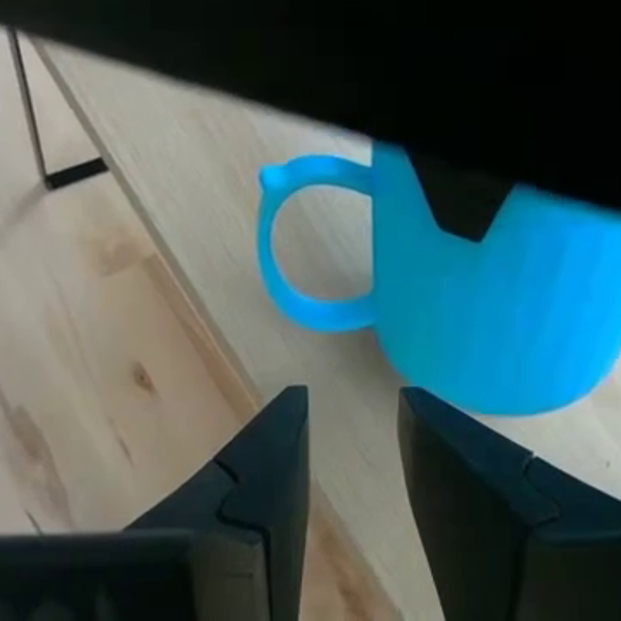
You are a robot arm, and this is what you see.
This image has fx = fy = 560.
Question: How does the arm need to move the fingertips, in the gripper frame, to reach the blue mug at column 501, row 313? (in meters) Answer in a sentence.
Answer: You'd move 0.038 meters right, 0.004 meters up and 0.038 meters forward.

